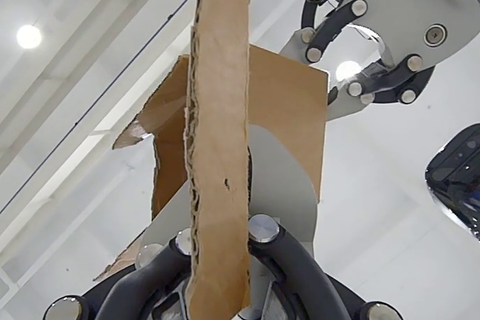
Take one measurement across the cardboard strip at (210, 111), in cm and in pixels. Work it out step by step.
Physical size ≈ 1.6 cm
Opposite edges: (187, 111), (247, 112)
Size in pixels = √((247 − 187)² + (112 − 111)²) = 60 px
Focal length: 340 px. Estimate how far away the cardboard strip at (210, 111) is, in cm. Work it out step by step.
Depth = focal length × physical size / size in pixels = 340 × 1.6 / 60 = 9.1 cm
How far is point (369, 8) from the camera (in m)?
0.180
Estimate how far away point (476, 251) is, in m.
3.751
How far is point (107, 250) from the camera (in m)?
4.839
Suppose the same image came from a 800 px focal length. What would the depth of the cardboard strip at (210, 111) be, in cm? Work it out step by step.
Depth = focal length × physical size / size in pixels = 800 × 1.6 / 60 = 21.3 cm
